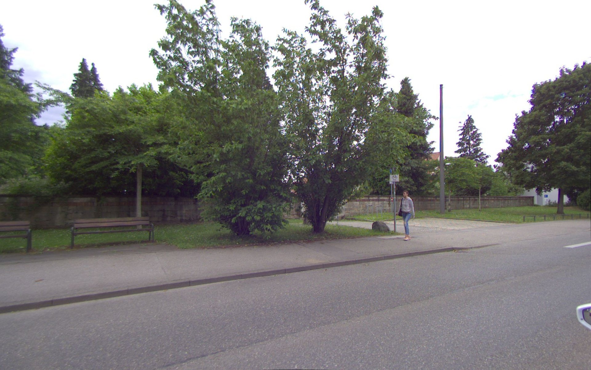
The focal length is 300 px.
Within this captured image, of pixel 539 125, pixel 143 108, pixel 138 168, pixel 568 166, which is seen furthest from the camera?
pixel 539 125

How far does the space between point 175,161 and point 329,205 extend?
6.13m

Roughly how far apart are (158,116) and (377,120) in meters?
8.20

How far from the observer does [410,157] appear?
2514cm

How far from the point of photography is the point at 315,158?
911 centimetres

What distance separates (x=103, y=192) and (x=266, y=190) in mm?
8915

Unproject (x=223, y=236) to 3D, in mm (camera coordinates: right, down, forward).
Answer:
(-2380, 1536, 9744)

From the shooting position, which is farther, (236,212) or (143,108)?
(143,108)

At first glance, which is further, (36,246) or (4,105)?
(4,105)

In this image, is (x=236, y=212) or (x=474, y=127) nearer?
(x=236, y=212)

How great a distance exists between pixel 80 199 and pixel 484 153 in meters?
36.6

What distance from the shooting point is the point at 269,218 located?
980 cm

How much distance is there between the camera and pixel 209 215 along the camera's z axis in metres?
9.42

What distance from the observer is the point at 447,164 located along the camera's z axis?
2398 cm

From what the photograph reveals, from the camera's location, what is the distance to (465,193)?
30936mm

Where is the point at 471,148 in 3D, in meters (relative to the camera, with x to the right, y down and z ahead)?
(19.63, -4.21, 34.27)

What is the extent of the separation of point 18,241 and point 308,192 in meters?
9.00

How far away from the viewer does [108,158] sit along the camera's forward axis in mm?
11342

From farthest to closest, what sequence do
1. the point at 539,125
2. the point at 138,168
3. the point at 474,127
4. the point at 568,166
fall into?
the point at 474,127
the point at 539,125
the point at 568,166
the point at 138,168

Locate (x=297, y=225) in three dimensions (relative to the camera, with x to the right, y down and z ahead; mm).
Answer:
(8, 1656, 13754)

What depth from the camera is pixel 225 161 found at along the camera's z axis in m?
8.94

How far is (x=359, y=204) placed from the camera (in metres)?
22.4

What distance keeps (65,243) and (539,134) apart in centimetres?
3011
